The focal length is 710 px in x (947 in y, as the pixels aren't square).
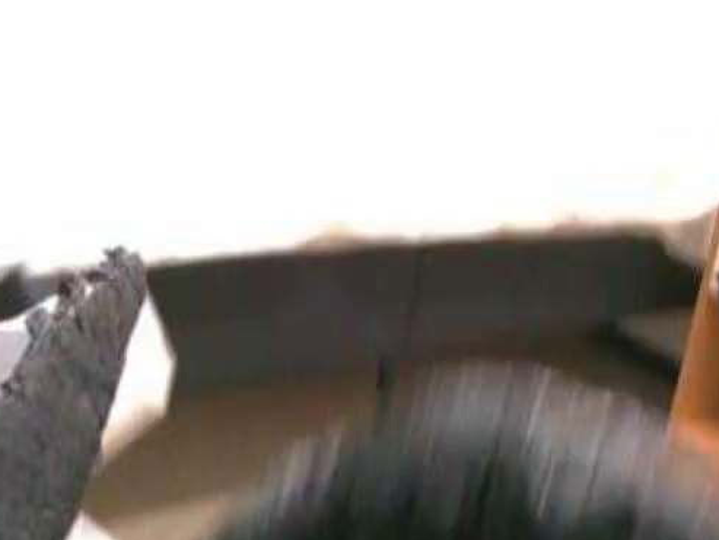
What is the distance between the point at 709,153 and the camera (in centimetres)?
106.9

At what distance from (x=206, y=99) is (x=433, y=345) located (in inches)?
21.28

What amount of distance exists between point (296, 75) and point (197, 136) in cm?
11.3

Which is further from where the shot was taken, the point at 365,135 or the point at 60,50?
the point at 365,135

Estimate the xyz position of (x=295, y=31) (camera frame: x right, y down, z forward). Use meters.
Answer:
(-0.062, -0.174, 0.693)

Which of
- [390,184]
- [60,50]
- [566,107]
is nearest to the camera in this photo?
[60,50]

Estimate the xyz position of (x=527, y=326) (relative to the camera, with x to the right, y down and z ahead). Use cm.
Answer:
(28.1, 7.1, 117.8)

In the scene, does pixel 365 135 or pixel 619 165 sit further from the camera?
pixel 619 165

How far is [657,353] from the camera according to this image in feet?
4.600

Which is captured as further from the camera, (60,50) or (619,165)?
(619,165)

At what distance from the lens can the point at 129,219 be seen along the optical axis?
62.6 cm

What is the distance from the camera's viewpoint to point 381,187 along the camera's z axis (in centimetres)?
78.7

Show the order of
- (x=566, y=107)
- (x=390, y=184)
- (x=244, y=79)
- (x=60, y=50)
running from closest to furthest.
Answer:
(x=60, y=50), (x=244, y=79), (x=390, y=184), (x=566, y=107)

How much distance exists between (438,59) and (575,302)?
552 millimetres

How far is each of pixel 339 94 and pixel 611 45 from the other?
0.473 m

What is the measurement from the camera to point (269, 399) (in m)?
1.020

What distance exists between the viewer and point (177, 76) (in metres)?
0.622

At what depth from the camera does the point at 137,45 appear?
1.952ft

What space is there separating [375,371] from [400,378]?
48 millimetres

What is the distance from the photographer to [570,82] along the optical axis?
3.130ft

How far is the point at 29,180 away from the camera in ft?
1.852

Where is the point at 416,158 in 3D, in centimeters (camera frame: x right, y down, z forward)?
(6.4, -9.4, 80.2)

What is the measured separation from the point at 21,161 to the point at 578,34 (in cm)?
70.9
